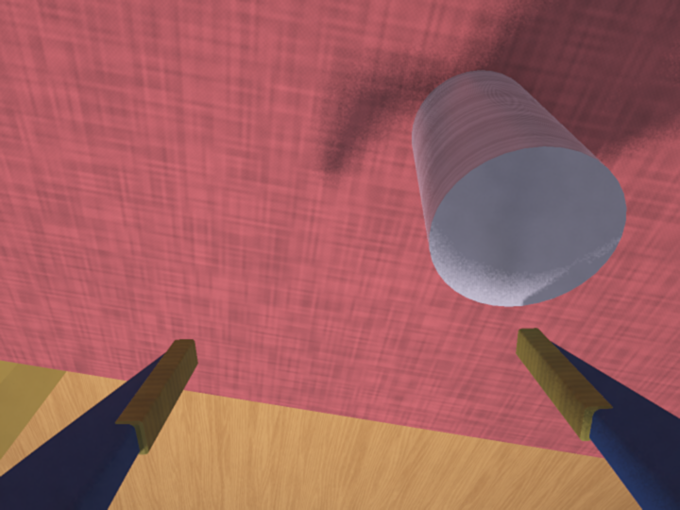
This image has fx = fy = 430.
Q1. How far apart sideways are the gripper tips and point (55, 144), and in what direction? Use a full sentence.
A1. The TCP must translate sideways to align with point (55, 144), by 13.1 centimeters left.

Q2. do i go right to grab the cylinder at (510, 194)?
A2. Yes

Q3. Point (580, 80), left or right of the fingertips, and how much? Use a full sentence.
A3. With respect to the gripper tips, the lateral displacement of point (580, 80) is 8.6 centimeters right.

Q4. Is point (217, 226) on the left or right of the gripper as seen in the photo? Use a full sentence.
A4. To center on point (217, 226), the arm must translate left.

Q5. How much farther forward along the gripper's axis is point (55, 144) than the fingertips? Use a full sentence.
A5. The gripper's remaining advance to be level with point (55, 144) is 9.5 centimeters.

